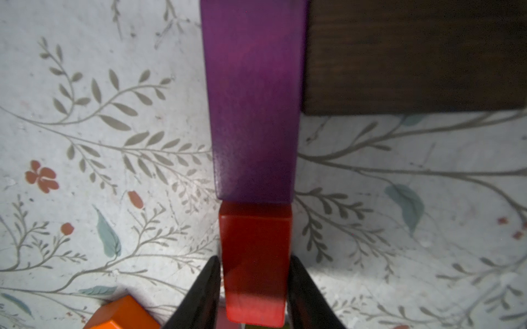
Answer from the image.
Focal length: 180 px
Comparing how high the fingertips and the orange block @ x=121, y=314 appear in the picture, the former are higher.
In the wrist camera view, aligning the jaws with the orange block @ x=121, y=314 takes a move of 78 millimeters left and 34 millimeters down.
